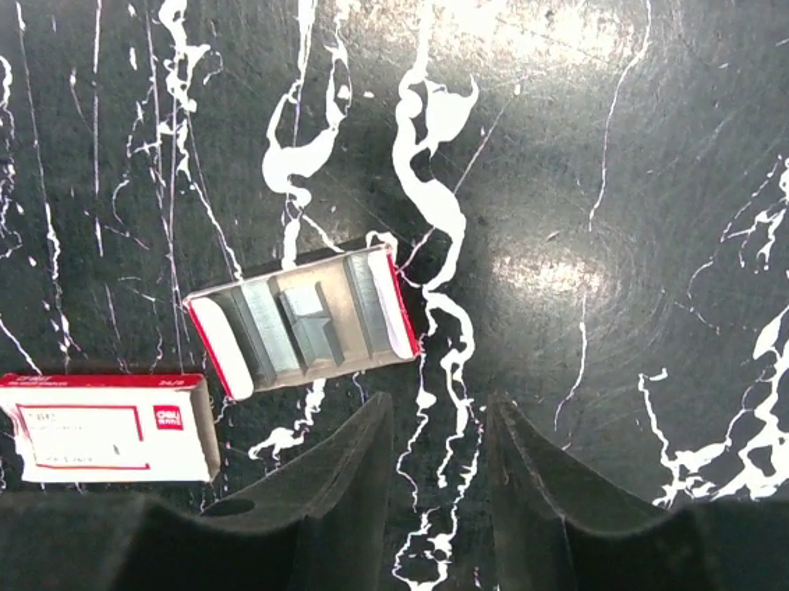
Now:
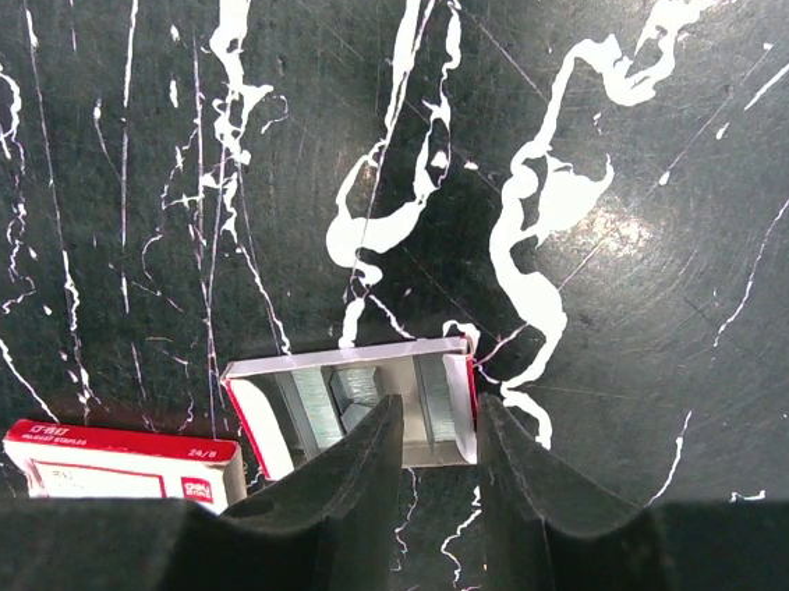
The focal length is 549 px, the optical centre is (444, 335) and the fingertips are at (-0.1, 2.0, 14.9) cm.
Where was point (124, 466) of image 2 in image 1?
[102, 401]
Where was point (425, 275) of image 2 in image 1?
[346, 192]
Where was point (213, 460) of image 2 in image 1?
[181, 386]
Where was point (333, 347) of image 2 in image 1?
[278, 268]
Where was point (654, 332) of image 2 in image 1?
[538, 223]
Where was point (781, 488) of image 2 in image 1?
[678, 364]
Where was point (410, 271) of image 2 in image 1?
[333, 190]
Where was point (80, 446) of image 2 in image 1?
[62, 386]
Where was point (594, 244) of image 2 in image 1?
[474, 151]
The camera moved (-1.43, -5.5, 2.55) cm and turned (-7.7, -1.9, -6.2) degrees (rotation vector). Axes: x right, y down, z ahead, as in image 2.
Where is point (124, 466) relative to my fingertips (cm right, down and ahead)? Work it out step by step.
Match in image 1: (102, 401)
Lens distortion: small
Corrected for the turn = (102, 401) rotated by (7.7, 1.9, 6.2) degrees = (127, 291)
Parallax in y = 291 - 466 = -175 px
Pixels from centre = 291 - 335 = -44 px
Depth = (focal length * move down - pixels from centre * move ahead) / parallax = (549 * (-5.5) - (-44) * 2.55) / (-175) = (-3019.5 - (-112.2)) / (-175) = -2907.3 / (-175) = 16.6 cm
Right of the camera = (x - centre x) * depth / focal length = (124 - 444) * 16.6 / 549 = -9.7 cm
Down from the camera = (y - centre y) * depth / focal length = (466 - 335) * 16.6 / 549 = 4.0 cm
From the fingertips = (right, down, depth) - fingertips = (-9.7, 4.0, 16.6) - (-0.1, 2.0, 14.9) = (-9.6, 2.0, 1.7) cm
Between the fingers? no
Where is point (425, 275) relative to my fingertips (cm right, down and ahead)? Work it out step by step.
Match in image 1: (346, 192)
Lens distortion: small
Corrected for the turn = (346, 192) rotated by (7.7, 1.9, 6.2) degrees = (381, 102)
Parallax in y = 102 - 275 = -173 px
Pixels from centre = 102 - 335 = -233 px
Depth = (focal length * move down - pixels from centre * move ahead) / parallax = (549 * (-5.5) - (-233) * 2.55) / (-173) = (-3019.5 - (-594.15)) / (-173) = -2425.35 / (-173) = 14.0 cm
Right of the camera = (x - centre x) * depth / focal length = (425 - 444) * 14.0 / 549 = -0.5 cm
Down from the camera = (y - centre y) * depth / focal length = (275 - 335) * 14.0 / 549 = -1.5 cm
From the fingertips = (right, down, depth) - fingertips = (-0.5, -1.5, 14.0) - (-0.1, 2.0, 14.9) = (-0.4, -3.5, -0.9) cm
Between the fingers? no
